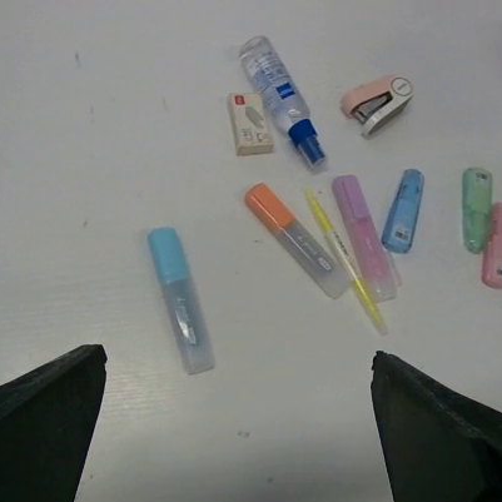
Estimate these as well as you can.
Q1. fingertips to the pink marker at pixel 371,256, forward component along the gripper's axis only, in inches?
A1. 8.7

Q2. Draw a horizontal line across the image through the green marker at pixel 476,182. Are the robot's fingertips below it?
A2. Yes.

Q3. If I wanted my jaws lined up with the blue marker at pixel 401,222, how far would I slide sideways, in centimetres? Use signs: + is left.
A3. -13.4

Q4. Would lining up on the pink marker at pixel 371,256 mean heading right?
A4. Yes.

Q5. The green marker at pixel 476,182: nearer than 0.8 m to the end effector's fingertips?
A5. Yes.

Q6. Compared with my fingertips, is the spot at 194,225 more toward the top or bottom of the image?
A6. Top.

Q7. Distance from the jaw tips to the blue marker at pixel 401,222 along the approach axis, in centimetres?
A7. 25.5

